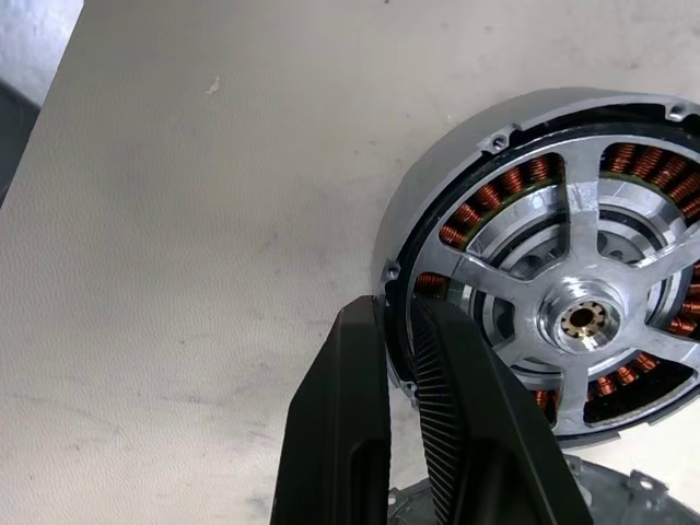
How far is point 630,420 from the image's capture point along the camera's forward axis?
0.109 meters

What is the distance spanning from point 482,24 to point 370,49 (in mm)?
32

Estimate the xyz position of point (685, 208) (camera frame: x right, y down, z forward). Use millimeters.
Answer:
(73, -13, 93)

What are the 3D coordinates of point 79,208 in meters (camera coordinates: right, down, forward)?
(-0.071, -0.015, 0.111)

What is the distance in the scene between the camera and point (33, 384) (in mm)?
127

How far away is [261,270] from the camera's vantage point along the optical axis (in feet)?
0.403

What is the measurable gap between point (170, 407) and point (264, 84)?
0.334 ft

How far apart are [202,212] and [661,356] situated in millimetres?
118

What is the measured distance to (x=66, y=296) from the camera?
0.393 ft

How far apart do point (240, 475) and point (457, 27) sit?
0.512 feet

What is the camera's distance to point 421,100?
0.118 m

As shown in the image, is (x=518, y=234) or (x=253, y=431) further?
(x=253, y=431)

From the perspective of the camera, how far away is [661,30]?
0.391 ft

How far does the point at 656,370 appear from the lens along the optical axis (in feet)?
0.349

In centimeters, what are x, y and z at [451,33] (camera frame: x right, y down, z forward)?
(2.7, -6.2, 11.4)

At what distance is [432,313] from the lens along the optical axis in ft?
0.273

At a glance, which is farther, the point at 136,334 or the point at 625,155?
the point at 136,334

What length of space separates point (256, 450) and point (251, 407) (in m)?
0.018

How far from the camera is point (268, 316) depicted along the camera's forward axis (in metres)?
0.128

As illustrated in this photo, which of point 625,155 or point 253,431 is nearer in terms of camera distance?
point 625,155

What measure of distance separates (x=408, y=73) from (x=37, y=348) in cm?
13.2
